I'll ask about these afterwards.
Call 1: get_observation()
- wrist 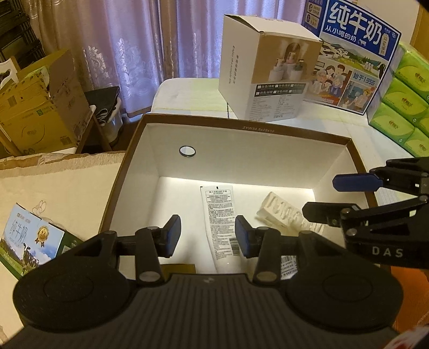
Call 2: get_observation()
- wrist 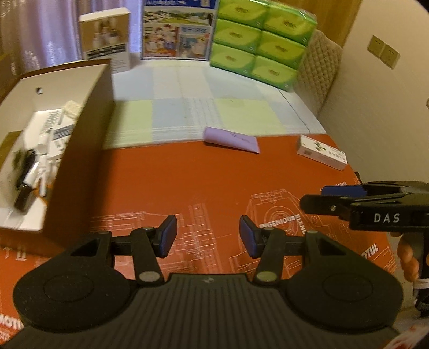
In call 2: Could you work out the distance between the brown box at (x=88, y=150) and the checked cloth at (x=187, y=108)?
Approximately 24.5 cm.
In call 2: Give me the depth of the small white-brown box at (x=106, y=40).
Approximately 38.8 cm.
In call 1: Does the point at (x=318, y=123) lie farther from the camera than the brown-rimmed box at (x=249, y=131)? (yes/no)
Yes.
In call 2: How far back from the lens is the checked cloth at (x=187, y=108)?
Approximately 43.0 cm.
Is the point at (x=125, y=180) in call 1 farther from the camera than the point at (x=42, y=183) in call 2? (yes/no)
No.
